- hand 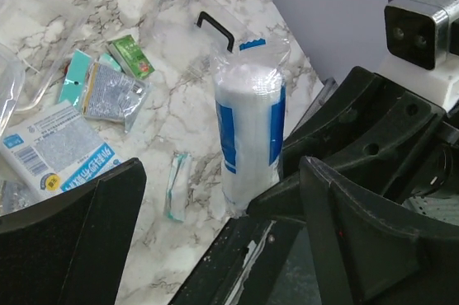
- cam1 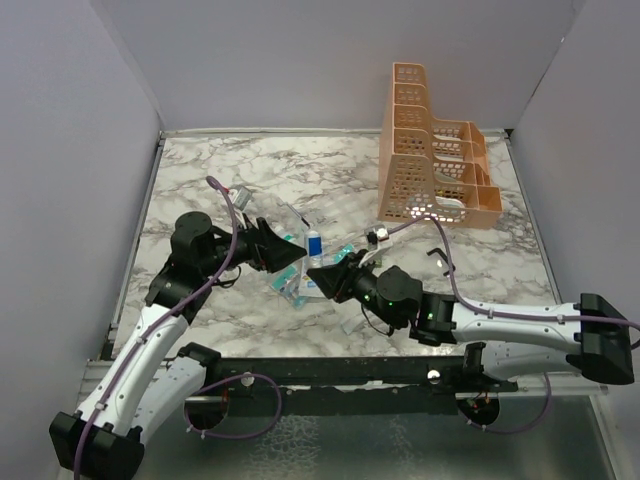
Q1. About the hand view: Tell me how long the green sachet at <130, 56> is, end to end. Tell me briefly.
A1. It measures roughly 60 millimetres.

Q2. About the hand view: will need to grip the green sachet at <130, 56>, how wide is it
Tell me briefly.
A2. roughly 34 millimetres

